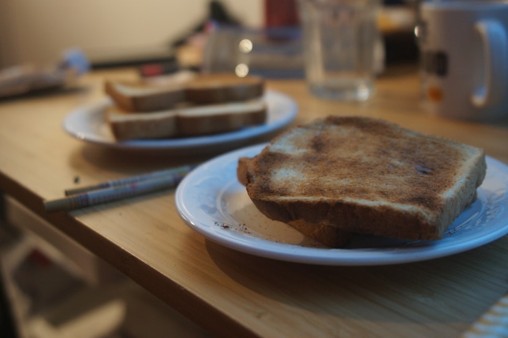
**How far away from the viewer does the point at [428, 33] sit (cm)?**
68.8 cm

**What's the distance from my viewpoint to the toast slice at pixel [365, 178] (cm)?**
43.8 cm

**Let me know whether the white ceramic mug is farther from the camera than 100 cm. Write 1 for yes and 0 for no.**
0

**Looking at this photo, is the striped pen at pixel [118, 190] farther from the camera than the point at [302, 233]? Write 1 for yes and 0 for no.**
1

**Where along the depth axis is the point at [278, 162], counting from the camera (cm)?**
46.4 cm

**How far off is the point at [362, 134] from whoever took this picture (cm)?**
49.7 cm

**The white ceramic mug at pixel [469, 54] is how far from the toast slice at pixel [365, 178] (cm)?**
25.9 cm

